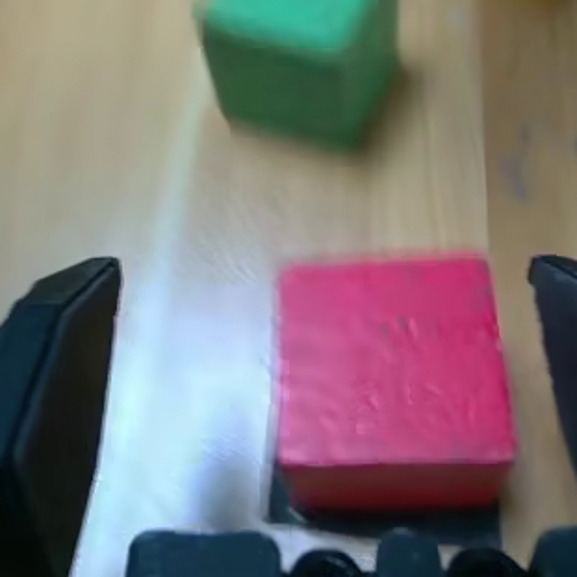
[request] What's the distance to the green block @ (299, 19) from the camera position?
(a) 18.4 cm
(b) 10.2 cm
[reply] a
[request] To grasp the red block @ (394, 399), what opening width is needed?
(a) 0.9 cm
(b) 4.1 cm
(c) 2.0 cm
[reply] b
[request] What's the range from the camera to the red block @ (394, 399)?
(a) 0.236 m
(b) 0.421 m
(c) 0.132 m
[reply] c
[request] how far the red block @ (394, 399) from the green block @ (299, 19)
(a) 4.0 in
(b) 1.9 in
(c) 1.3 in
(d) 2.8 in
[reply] a
